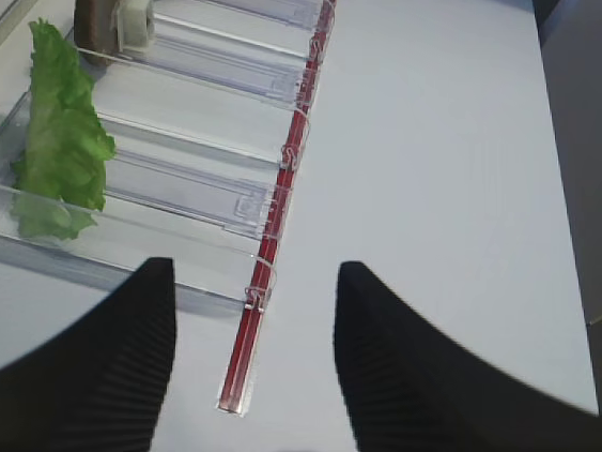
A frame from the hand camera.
**Need the left-right offset of the meat patty wrt the fingertips. In cm, please.**
Left 9.9 centimetres.

**Tell me the along-axis distance from the gripper's tips to the red strip. In cm, please.**
About 22.0 centimetres.

**How far above or below the gripper's pointing line does the meat patty sit in the in-hand camera (cm)?**
Up 5.0 centimetres.

**Right or left: which way to slide the gripper toward the lettuce leaf?**
Left.

**How far away along the pointing direction is the meat patty from the gripper fingertips (cm)?**
About 24.5 centimetres.

**In gripper-forward terms, how far away is the lettuce leaf from the tips (cm)?**
About 14.7 centimetres.

